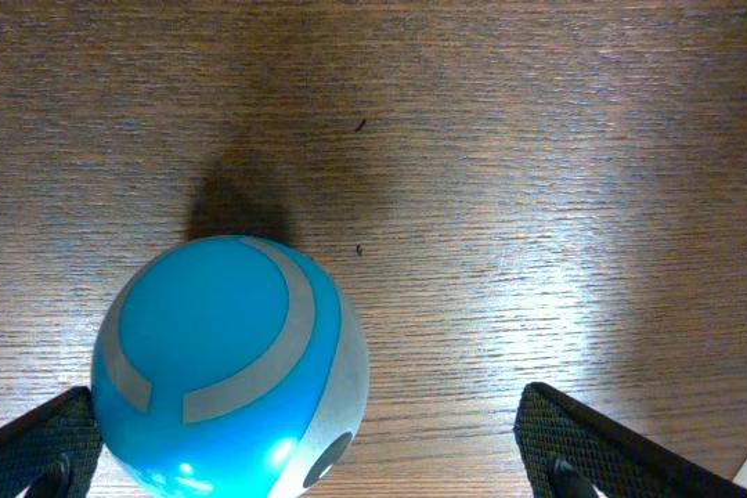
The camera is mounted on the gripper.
the blue ball @ (230, 367) left/right of gripper	left
wrist frame vert delta from the tool axis to the blue ball @ (230, 367) (centimeters)	up: 2
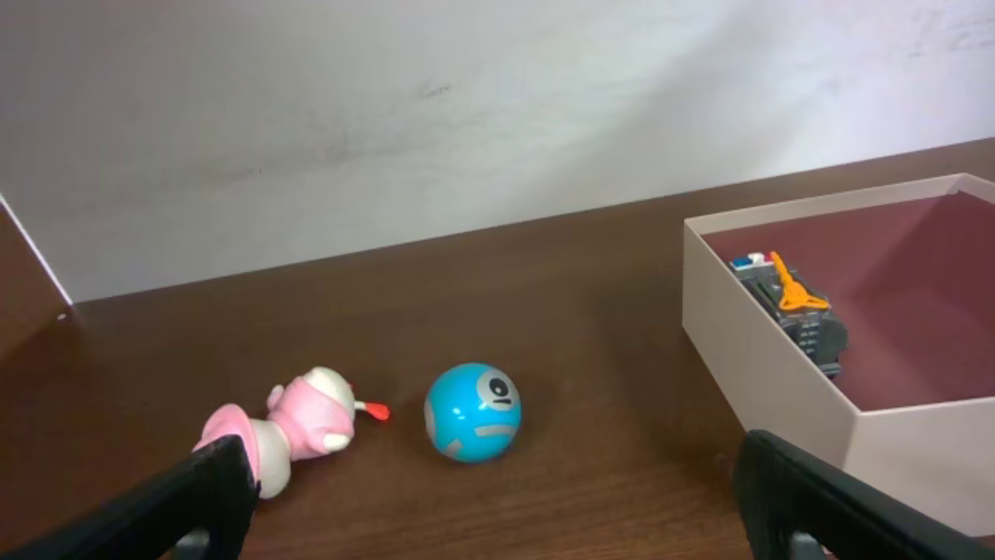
the blue ball @ (471, 403) left/right of gripper	left
